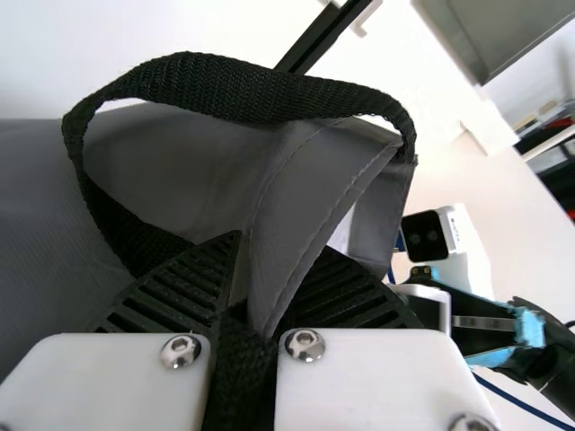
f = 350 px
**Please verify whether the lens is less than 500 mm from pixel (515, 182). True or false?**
false

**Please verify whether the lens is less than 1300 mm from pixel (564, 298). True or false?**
true

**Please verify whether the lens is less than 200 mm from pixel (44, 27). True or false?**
false

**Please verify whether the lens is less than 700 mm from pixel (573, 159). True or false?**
false

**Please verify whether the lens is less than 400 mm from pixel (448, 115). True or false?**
false

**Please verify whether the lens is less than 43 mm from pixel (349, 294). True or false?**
false

